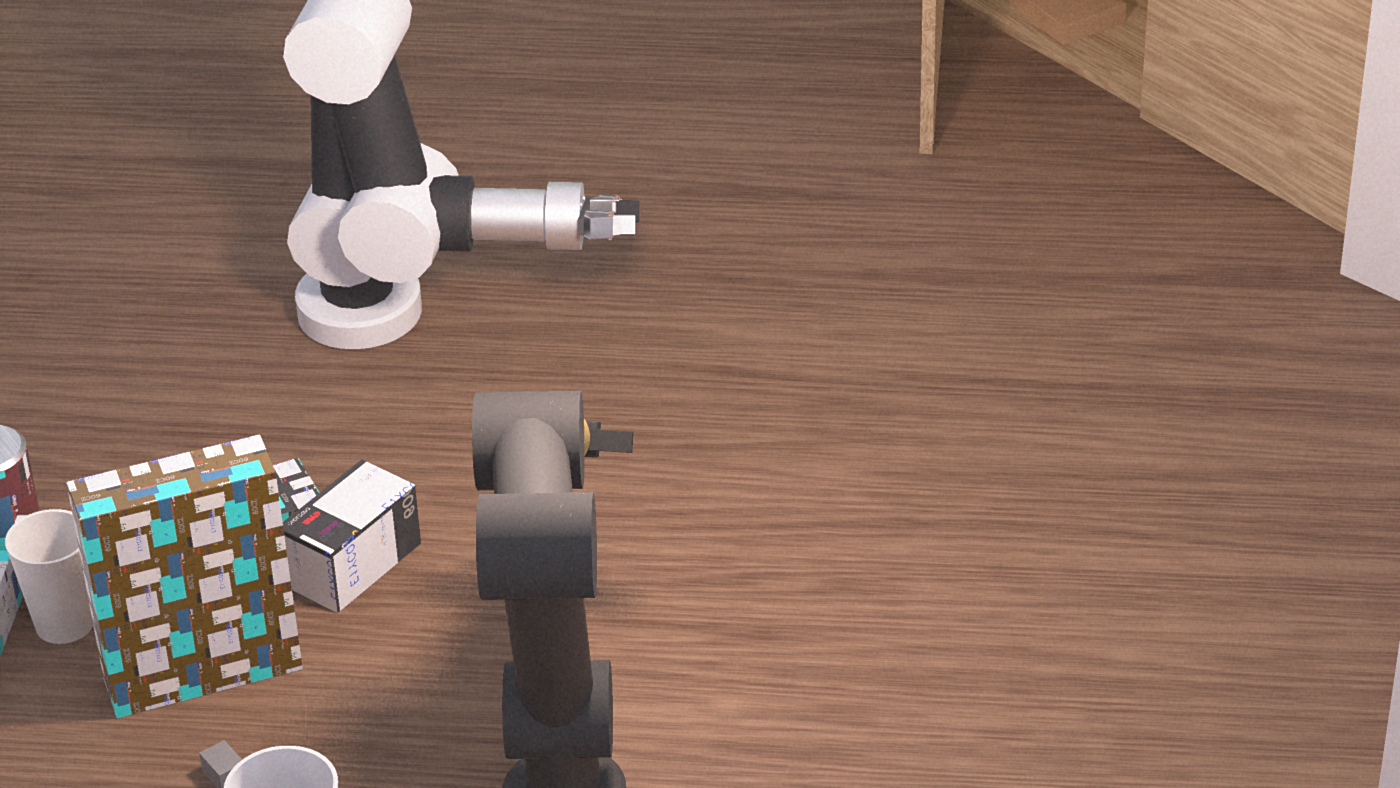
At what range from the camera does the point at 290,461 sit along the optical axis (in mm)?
3119

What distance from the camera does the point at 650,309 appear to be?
335.4cm

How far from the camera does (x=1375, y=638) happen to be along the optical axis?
2936mm

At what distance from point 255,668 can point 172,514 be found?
8.03 inches

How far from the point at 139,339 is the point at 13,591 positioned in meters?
0.42

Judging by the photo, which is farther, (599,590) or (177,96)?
(177,96)

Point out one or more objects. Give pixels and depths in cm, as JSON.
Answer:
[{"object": "cup", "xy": [51, 574], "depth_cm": 291.1}, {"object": "block", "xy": [218, 762], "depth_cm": 281.6}]

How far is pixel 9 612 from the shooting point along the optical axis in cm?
298.7

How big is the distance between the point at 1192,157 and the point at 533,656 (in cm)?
126.6

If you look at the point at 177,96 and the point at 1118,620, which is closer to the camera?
the point at 1118,620

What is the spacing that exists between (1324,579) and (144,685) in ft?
3.54

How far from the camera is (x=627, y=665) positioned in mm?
2933

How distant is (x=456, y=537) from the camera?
10.100ft

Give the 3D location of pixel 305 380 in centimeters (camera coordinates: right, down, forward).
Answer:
(-39.7, -1.4, 327.5)

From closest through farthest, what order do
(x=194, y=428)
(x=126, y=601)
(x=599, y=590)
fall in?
(x=126, y=601) → (x=599, y=590) → (x=194, y=428)

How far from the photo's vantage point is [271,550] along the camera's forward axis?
9.335 ft

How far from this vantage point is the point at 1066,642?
294.2cm

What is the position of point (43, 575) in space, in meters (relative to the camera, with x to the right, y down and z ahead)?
(-0.588, 0.162, 2.911)
